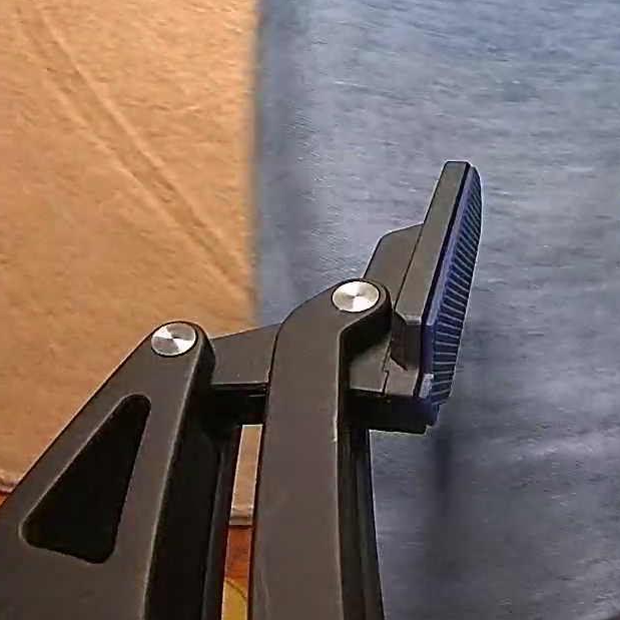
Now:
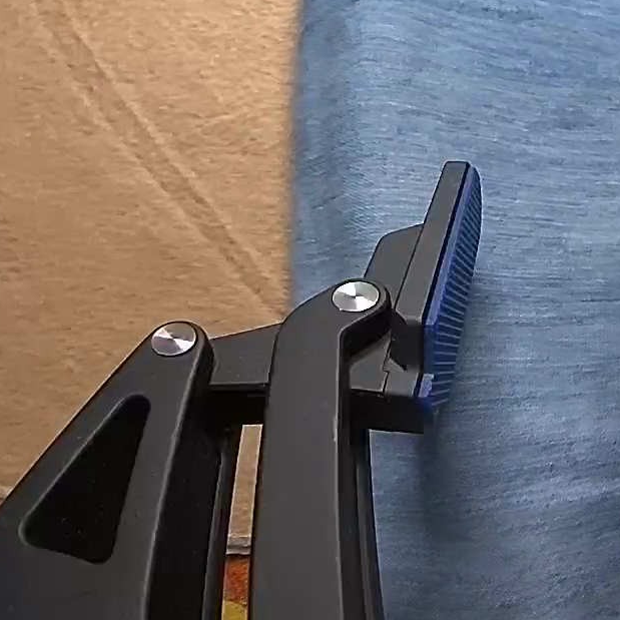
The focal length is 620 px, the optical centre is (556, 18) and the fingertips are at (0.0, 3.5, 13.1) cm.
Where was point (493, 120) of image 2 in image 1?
[438, 95]
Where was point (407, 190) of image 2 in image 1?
[352, 163]
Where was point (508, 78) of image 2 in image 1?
[453, 55]
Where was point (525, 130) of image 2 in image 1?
[470, 104]
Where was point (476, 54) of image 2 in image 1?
[421, 33]
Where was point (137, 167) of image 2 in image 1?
[112, 159]
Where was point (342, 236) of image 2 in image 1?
[294, 210]
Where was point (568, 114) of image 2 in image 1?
[514, 87]
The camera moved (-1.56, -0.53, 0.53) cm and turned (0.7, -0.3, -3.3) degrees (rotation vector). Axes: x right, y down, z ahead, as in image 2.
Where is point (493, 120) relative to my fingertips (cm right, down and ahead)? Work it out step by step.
Match in image 1: (438, 95)
Lens distortion: small
With the camera's turn undone = (438, 95) rotated by (-0.7, 0.3, 3.3) degrees = (437, 96)
Shift in x = 437 - 493 = -56 px
Pixels from centre = 437 - 556 = -119 px
Depth = (focal length * move right - pixels from centre * move ahead) / shift = (620 * (-1.56) - (-119) * 0.53) / (-56) = (-967.2 - (-63.07)) / (-56) = -904.13 / (-56) = 16.1 cm
Right of the camera = (x - centre x) * depth / focal length = (493 - 556) * 16.1 / 620 = -1.6 cm
Down from the camera = (y - centre y) * depth / focal length = (120 - 18) * 16.1 / 620 = 2.6 cm
From the fingertips = (right, down, depth) - fingertips = (-1.6, 2.6, 16.1) - (0.0, 3.5, 13.1) = (-1.6, -0.9, 3.0) cm
Between the fingers? no
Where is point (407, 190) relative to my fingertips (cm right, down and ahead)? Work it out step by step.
Match in image 1: (352, 163)
Lens distortion: too large to triangulate
Estimated depth: about 14.7 cm
Right of the camera: about -3.7 cm
Down from the camera: about 4.3 cm
From the fingertips = (right, down, depth) - fingertips = (-3.7, 4.3, 14.7) - (0.0, 3.5, 13.1) = (-3.7, 0.8, 1.6) cm
Between the fingers? maybe
